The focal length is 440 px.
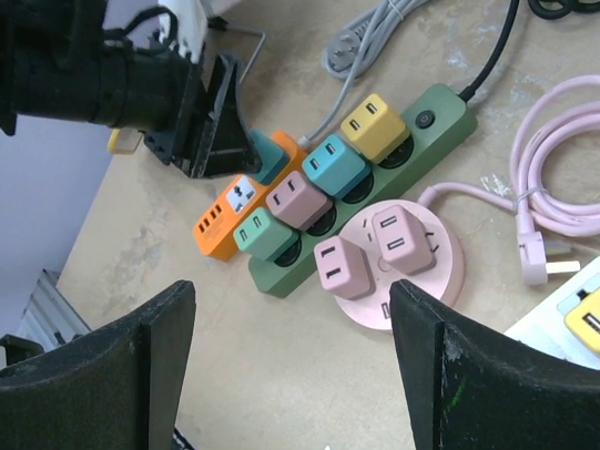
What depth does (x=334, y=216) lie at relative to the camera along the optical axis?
393 mm

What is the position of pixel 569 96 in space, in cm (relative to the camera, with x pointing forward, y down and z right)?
(33.5, -9.8, 20.6)

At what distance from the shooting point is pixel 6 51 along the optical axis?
24.5 cm

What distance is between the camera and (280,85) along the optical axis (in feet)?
1.762

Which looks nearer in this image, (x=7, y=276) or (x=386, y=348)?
(x=386, y=348)

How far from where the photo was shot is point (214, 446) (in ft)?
1.438

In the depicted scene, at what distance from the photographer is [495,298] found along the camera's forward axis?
0.323 meters

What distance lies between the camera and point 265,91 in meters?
0.552

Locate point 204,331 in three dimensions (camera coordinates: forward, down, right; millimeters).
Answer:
(493, 123, -109)

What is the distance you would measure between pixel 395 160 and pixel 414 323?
0.273 metres

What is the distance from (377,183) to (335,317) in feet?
0.417

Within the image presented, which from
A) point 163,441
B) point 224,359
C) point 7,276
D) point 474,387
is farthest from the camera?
point 7,276

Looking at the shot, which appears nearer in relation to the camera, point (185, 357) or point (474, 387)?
point (474, 387)

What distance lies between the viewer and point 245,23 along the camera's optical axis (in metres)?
0.620

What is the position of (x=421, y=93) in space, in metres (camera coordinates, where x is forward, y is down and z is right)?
(0.414, -0.123, 0.115)

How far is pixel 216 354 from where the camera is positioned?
1.550 ft

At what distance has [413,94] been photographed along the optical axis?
16.49 inches

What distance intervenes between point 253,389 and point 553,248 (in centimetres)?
29.7

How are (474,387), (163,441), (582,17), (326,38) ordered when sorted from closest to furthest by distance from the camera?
(474,387)
(163,441)
(582,17)
(326,38)

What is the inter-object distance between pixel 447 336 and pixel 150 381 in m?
0.069

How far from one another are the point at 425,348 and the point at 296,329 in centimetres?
32.2

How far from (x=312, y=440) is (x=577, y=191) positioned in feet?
0.960

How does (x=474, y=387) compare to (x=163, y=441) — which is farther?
(x=163, y=441)
